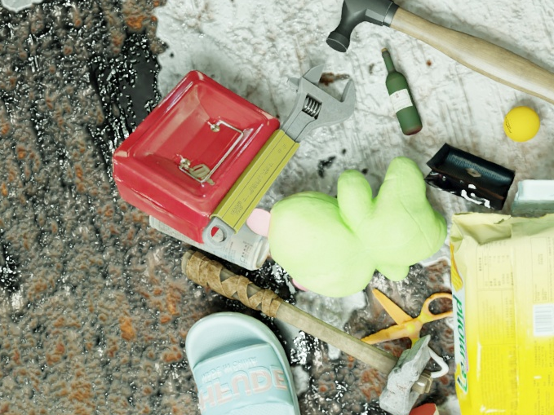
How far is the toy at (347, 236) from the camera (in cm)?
81.0
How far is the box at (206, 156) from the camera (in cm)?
83.1
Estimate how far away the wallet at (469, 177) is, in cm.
80.8
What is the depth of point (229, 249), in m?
0.839
